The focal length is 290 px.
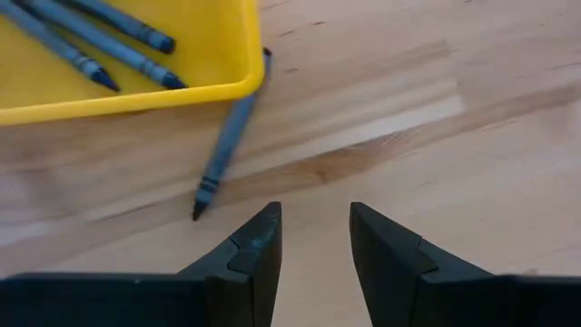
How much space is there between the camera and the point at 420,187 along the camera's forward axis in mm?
155

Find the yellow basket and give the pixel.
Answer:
(218, 86)

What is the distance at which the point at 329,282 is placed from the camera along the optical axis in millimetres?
155

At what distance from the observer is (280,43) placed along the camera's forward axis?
146mm

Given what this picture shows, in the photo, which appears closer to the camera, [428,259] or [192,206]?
[428,259]

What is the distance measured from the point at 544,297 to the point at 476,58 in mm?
153

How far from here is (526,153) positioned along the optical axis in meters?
0.16

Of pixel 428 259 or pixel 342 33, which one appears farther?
pixel 342 33

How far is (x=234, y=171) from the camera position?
14.9 cm

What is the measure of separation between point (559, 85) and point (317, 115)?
5.20 inches

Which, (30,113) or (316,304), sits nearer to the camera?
(30,113)

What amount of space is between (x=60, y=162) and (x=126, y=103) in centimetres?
8.7

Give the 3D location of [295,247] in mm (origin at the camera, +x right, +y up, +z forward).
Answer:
(2, -42, 153)

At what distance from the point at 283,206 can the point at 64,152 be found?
112 millimetres

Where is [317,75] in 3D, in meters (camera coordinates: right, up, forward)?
(0.013, 0.045, 0.148)

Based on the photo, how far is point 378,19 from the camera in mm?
148

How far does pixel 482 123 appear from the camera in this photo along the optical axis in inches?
6.10

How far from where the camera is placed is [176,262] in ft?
0.49
